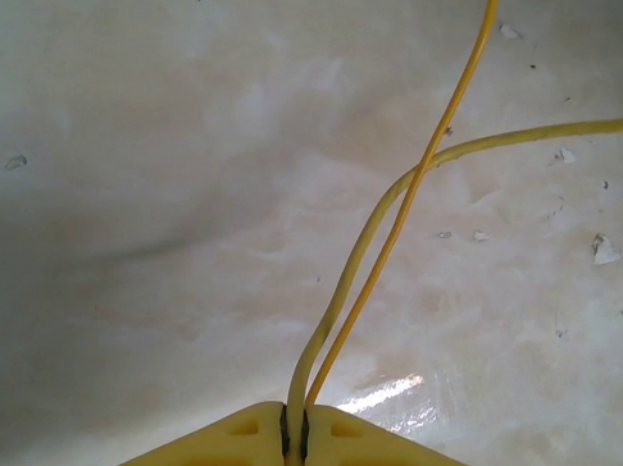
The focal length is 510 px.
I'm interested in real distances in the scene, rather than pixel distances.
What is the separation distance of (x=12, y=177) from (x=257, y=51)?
81 mm

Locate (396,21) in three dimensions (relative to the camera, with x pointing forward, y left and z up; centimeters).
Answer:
(18.0, -3.0, 7.4)

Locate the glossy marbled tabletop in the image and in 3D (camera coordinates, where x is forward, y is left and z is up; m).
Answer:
(83,103), at (0.139, 0.064, 0.036)

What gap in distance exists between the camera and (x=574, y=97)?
0.688 ft

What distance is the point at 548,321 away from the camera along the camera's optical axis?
0.197 m

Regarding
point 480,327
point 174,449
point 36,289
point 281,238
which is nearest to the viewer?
point 174,449

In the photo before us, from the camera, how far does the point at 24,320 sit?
0.130 meters

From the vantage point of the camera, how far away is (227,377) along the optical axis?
149mm

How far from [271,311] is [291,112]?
0.064 metres

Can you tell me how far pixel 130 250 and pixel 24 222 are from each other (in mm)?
28

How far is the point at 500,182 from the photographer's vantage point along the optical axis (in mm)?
192

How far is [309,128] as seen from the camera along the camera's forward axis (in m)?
0.164

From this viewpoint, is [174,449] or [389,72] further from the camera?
[389,72]

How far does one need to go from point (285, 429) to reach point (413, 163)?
0.394 ft

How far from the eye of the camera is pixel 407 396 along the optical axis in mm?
171

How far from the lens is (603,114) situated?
21.5 centimetres

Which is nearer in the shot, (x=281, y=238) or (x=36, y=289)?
(x=36, y=289)

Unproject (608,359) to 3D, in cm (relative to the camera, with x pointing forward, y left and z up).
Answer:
(20.7, -12.1, -5.2)
